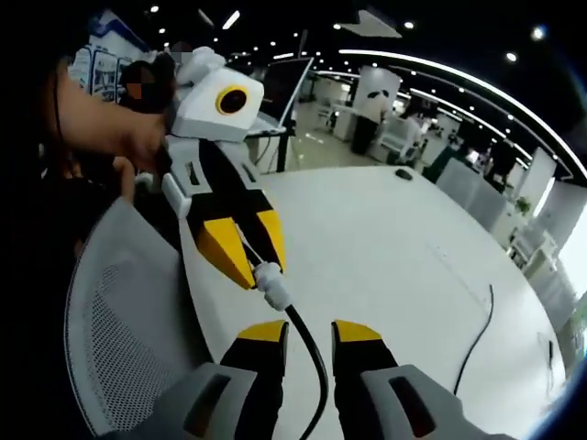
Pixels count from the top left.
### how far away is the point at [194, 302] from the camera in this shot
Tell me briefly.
Approximately 0.26 metres.

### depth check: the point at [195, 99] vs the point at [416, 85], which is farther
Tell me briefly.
the point at [416, 85]

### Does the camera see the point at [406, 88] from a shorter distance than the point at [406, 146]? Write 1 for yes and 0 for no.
0

